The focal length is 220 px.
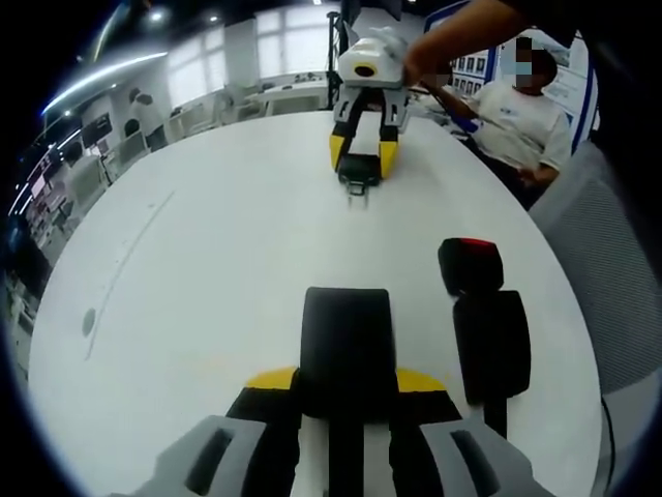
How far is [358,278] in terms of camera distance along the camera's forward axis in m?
0.170

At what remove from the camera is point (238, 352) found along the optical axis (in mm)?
130

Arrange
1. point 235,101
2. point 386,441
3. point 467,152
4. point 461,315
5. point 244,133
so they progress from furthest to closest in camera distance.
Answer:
point 235,101 → point 244,133 → point 467,152 → point 461,315 → point 386,441

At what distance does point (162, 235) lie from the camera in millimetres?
203

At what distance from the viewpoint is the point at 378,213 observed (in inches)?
8.65

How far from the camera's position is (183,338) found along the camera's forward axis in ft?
0.430

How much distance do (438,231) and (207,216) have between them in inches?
10.10

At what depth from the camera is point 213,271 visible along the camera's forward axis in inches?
6.72

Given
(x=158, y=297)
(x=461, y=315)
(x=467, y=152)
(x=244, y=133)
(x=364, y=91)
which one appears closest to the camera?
(x=461, y=315)

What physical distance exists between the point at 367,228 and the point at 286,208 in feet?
0.294

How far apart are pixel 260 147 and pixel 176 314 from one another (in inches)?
13.40

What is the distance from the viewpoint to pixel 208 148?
0.394 meters

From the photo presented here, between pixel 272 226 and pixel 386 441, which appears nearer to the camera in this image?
pixel 386 441

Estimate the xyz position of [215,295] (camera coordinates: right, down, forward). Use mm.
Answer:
(-100, 22, 156)

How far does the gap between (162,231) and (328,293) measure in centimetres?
24.1

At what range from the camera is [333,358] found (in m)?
0.100

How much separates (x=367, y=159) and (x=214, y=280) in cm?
21.6

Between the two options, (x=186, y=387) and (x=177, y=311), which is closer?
(x=186, y=387)

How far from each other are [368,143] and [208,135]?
1.672ft

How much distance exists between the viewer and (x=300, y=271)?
173mm

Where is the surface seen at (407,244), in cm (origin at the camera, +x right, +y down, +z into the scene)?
(6.0, -2.1, 19.3)

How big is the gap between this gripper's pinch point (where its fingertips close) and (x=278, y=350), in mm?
47

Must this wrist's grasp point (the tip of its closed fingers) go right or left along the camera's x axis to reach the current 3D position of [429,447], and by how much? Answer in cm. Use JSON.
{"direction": "right", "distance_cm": 2.3}

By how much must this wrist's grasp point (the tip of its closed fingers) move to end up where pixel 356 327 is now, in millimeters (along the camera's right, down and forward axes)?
(5, -29, -7)

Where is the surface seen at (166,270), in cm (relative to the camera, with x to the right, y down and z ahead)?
(-17.4, 0.2, 17.0)

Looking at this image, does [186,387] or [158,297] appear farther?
[158,297]

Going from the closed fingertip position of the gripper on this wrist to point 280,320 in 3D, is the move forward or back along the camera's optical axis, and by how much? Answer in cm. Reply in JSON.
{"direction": "forward", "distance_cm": 3.1}
